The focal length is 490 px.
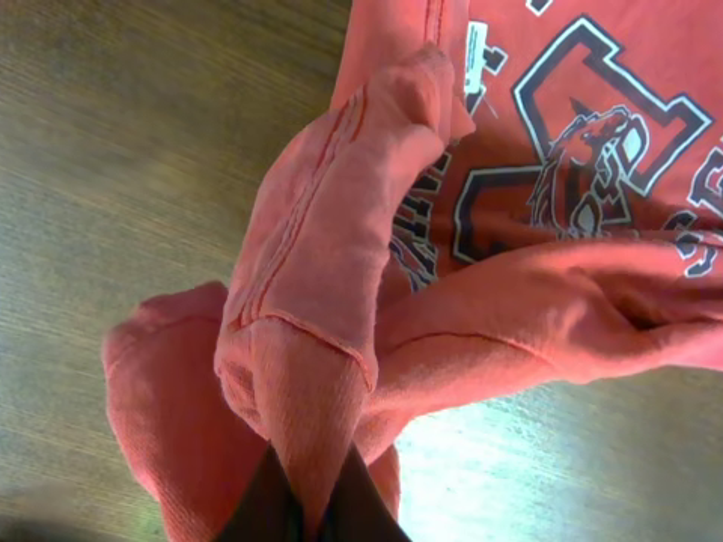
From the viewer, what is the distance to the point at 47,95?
20.6cm

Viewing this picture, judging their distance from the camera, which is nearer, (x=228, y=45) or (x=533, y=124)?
(x=228, y=45)

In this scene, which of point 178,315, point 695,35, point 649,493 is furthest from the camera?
point 649,493

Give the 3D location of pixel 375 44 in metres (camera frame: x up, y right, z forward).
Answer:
(0.104, 0.006, 0.225)

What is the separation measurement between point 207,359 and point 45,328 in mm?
144

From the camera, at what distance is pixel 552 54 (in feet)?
0.830

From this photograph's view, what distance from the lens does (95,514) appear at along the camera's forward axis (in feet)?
0.882

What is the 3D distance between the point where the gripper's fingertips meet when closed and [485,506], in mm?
291

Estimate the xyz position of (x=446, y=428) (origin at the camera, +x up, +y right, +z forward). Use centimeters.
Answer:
(-9.9, 5.3, 31.2)

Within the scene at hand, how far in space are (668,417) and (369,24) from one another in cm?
32.5

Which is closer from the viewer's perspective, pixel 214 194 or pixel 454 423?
pixel 214 194

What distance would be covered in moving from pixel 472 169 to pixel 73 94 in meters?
0.195

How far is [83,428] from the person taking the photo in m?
0.253

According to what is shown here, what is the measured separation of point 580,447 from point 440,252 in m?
0.190

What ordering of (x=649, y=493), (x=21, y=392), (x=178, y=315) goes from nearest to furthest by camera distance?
(x=178, y=315)
(x=21, y=392)
(x=649, y=493)

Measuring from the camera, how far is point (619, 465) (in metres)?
0.358

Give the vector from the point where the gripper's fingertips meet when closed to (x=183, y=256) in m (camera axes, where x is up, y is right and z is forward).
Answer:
(0.041, -0.081, 0.146)

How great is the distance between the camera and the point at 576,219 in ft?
0.911

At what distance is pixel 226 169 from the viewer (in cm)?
23.5

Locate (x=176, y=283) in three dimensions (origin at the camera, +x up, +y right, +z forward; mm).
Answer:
(-7, -95, 244)

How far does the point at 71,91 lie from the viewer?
20.8cm

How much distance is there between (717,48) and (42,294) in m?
0.369

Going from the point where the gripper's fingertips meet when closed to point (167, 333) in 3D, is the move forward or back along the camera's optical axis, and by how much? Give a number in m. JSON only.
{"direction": "forward", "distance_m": 0.050}

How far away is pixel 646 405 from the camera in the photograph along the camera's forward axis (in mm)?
347

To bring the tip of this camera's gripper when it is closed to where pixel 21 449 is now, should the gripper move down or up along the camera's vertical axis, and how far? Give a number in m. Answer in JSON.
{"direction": "down", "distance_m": 0.063}

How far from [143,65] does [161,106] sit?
0.019m

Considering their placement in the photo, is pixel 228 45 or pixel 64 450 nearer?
pixel 228 45
